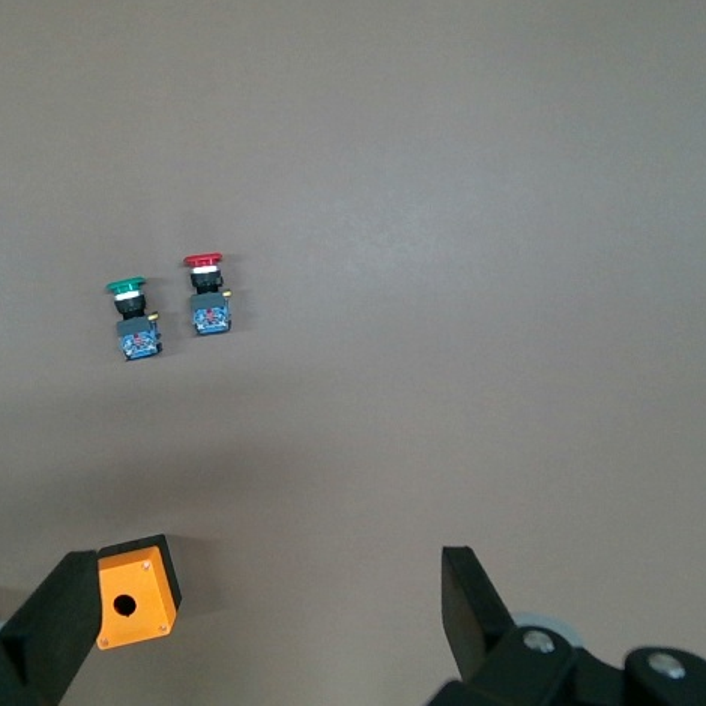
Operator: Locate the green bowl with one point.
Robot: Not visible
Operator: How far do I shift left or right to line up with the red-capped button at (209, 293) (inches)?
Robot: left: 3.3
